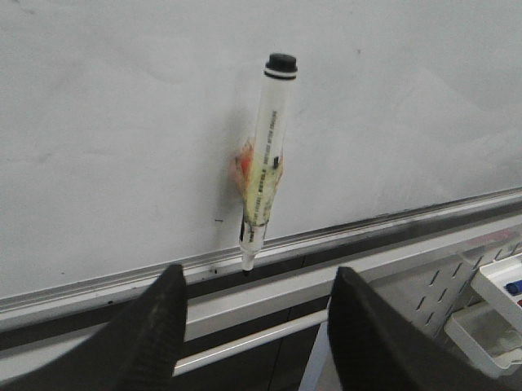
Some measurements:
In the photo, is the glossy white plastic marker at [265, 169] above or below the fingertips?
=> above
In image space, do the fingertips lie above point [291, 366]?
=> yes
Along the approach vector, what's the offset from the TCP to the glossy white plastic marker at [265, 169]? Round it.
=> 0.10 m
